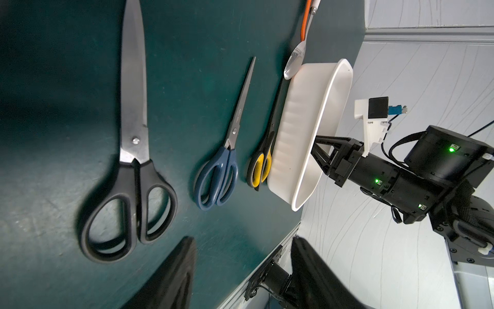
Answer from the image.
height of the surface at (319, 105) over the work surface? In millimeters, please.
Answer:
58
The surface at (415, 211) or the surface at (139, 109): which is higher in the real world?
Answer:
surface at (415, 211)
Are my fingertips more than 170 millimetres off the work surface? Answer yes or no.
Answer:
no
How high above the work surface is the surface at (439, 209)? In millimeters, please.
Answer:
228
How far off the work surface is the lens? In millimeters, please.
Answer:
129
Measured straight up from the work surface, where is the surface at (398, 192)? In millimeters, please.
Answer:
184
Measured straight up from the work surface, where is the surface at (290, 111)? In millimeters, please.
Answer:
17
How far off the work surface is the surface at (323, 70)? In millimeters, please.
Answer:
47
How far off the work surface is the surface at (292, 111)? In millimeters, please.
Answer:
20
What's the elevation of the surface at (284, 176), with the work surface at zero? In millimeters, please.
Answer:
37
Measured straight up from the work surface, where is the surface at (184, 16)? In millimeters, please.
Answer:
0
